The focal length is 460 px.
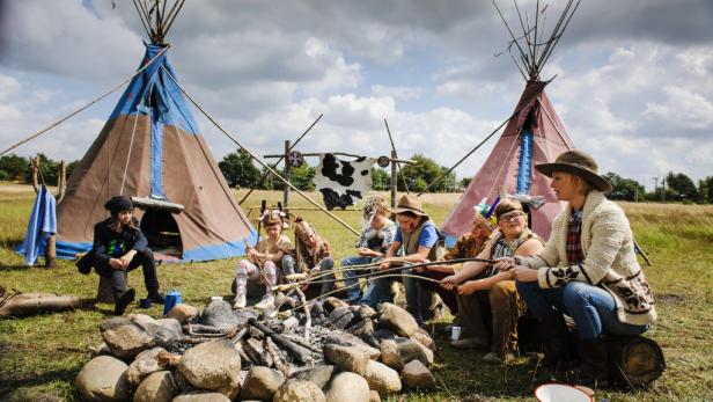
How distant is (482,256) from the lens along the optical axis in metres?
3.63

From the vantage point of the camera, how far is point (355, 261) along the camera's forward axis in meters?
4.81

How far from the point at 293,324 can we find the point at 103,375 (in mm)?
1332

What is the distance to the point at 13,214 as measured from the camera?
1581cm

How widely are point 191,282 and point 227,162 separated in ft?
215

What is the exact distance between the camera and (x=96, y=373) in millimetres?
2611

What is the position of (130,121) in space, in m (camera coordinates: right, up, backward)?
(-3.78, 1.33, -7.73)

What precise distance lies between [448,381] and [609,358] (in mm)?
991

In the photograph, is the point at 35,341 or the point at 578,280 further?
the point at 35,341

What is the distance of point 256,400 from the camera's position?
2463 mm

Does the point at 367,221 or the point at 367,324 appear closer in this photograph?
the point at 367,324

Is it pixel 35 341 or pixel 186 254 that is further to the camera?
pixel 186 254

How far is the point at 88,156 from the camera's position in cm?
769

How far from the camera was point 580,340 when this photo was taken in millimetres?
2838

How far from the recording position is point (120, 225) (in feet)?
15.8

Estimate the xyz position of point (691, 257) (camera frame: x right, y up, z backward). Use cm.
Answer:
(641, -108, -885)

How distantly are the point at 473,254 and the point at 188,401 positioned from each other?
8.61 ft

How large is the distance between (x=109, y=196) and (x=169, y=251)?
1.34 m

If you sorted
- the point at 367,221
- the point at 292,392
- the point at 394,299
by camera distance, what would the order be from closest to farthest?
the point at 292,392
the point at 394,299
the point at 367,221

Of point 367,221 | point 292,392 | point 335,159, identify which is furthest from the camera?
point 335,159

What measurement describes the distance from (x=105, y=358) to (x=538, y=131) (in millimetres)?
7195

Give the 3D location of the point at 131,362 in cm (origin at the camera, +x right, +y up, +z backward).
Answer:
(-138, -99, -284)

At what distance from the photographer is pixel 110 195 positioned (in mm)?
7332
